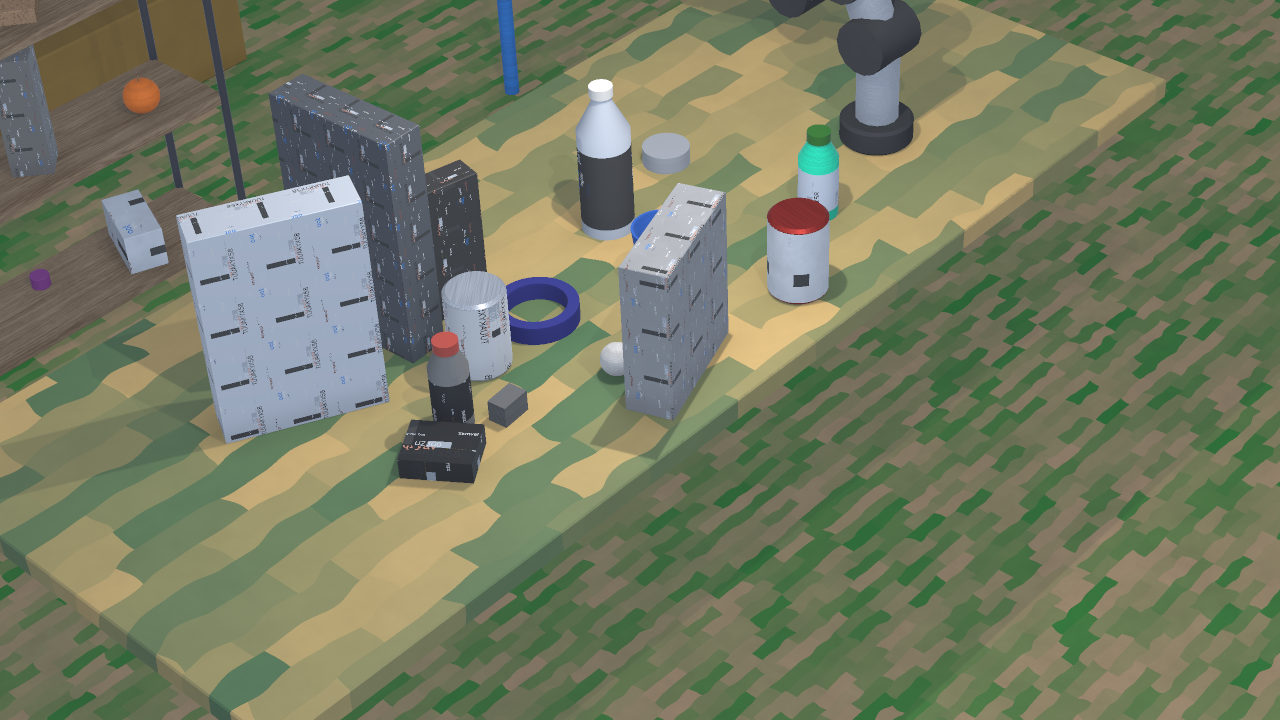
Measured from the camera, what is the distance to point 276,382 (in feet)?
8.30

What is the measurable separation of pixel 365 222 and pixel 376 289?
0.09m

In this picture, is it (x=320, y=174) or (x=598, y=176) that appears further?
(x=598, y=176)

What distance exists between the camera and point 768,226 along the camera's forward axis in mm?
2675

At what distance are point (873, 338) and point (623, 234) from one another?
0.96m

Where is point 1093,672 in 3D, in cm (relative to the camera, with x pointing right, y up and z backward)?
(62.2, -42.8, -310.3)

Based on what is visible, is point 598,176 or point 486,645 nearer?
point 598,176

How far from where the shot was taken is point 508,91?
4333 millimetres

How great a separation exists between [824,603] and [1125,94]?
0.83 m

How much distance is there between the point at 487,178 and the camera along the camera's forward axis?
2957 mm

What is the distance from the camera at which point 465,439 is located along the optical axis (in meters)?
2.50

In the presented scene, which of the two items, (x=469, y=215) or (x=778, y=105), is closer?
(x=469, y=215)

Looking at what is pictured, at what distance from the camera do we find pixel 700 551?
332.2 cm

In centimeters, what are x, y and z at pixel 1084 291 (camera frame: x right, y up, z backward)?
(74.2, 11.4, -378.0)

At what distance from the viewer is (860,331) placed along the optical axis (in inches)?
146.40

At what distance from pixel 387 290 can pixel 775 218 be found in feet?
1.52

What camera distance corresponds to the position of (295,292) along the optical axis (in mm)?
2467
